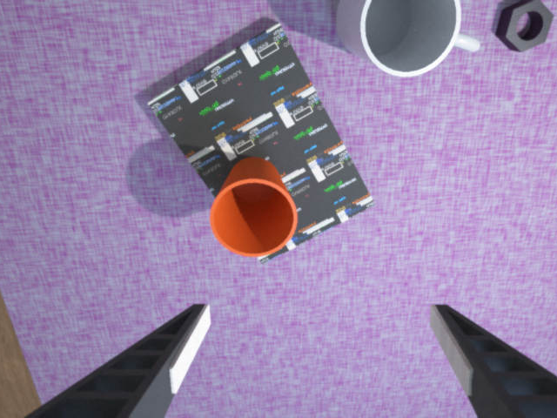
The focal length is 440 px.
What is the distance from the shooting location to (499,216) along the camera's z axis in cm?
48.2

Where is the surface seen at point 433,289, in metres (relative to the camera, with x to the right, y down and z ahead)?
(0.186, 0.097, 0.520)

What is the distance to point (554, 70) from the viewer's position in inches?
16.38

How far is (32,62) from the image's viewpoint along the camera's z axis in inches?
15.59

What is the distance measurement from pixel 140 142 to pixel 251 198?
0.387 ft

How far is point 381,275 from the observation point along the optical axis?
508 mm

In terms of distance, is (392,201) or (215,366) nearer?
(392,201)

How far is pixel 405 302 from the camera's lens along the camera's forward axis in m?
0.53

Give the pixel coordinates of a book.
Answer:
(267, 125)

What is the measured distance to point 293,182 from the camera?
16.99 inches

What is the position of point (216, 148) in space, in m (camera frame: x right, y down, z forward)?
(-0.057, -0.056, 0.414)

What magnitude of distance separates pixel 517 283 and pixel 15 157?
564mm

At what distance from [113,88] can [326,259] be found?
0.908 ft

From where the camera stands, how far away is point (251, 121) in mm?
404

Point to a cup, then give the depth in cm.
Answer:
[253,210], 42.3 cm

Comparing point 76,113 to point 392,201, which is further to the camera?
point 392,201

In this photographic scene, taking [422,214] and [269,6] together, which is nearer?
[269,6]

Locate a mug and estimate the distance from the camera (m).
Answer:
(402, 33), 0.393 m

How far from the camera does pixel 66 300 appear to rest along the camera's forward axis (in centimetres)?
50.2

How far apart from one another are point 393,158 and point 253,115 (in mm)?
151

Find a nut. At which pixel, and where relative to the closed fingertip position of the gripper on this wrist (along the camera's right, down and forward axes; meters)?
(534,30), offset (0.218, -0.202, 0.226)
